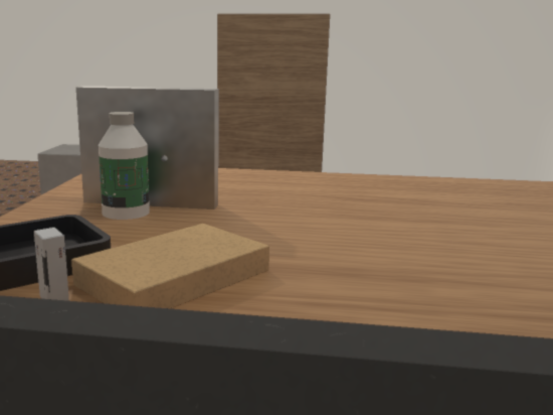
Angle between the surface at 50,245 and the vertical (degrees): 0
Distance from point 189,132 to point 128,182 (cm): 10.5
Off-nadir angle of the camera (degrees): 74
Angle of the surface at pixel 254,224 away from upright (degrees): 90
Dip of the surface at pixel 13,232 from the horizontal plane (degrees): 90
